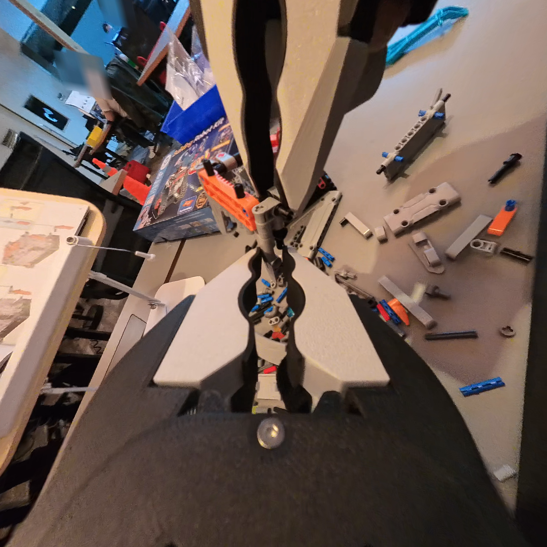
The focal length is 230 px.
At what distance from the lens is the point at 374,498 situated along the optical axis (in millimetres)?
41

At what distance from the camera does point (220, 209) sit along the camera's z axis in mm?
150

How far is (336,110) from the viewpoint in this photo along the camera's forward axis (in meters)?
0.078

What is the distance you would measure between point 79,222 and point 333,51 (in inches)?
14.20

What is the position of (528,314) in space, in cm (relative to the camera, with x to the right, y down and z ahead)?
(16.7, 2.7, 15.0)

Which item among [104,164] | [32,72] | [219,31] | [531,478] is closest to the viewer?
[219,31]

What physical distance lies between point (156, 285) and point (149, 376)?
0.490 m

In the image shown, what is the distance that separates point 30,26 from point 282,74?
321.30 inches

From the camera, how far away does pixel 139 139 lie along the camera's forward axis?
3647 millimetres

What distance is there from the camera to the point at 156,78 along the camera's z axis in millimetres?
2378

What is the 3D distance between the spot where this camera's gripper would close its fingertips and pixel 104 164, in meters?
3.376

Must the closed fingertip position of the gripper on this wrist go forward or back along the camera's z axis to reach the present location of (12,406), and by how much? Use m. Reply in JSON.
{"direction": "forward", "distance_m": 0.067}

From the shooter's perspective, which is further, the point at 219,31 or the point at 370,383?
the point at 219,31

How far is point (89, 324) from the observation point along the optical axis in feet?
9.040

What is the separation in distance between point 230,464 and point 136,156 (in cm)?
584.7

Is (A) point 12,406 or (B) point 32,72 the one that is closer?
(A) point 12,406

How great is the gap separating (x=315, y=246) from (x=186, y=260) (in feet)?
0.961

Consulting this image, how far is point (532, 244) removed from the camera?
160 millimetres

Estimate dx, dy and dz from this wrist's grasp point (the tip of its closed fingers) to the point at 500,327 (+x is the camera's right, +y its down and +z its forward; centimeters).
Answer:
(15.1, 5.2, 0.2)

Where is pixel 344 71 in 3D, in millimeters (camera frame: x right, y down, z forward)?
(21, -60, 68)

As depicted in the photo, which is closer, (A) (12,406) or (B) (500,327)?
(B) (500,327)

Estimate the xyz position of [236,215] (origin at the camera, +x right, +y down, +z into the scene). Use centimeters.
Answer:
(-2.1, -3.3, 12.9)

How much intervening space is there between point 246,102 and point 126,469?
0.120 metres

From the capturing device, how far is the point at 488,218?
0.174 meters

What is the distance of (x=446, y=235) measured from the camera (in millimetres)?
194

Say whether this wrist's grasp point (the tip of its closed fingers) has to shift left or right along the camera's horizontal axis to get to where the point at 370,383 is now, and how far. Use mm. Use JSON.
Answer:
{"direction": "right", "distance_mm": 26}

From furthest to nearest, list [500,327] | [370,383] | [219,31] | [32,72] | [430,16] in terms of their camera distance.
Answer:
[32,72] → [430,16] → [500,327] → [219,31] → [370,383]
